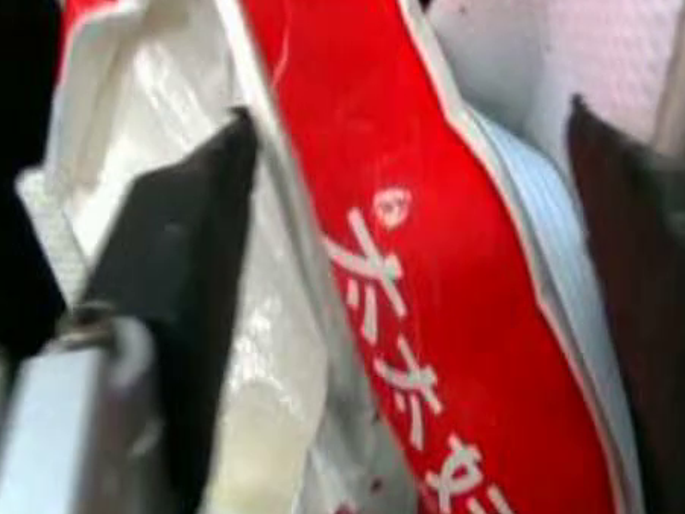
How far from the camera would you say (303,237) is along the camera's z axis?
126 millimetres

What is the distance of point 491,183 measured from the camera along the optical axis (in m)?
0.13

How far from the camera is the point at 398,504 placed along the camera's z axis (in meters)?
0.13

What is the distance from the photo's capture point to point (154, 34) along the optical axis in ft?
0.48

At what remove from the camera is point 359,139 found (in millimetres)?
135

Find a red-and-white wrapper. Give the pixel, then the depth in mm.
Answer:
[395,309], 131 mm
